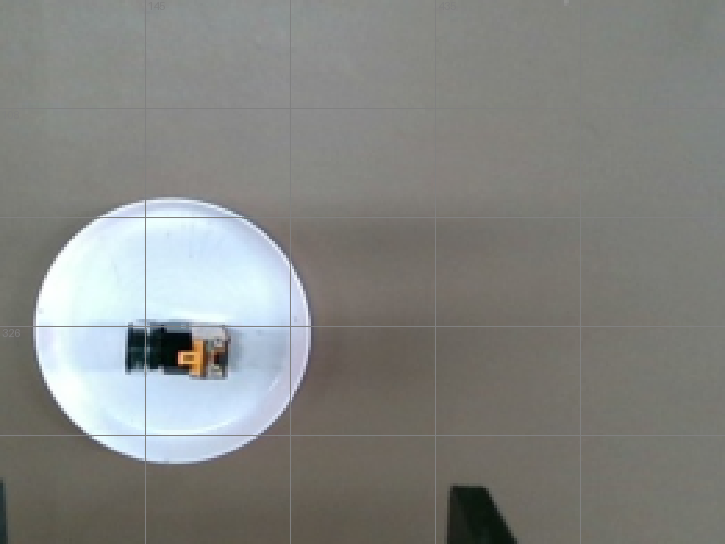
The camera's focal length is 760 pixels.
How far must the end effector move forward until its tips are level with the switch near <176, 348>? 32.6 centimeters.
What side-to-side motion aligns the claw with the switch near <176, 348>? Left 5.6 centimeters.
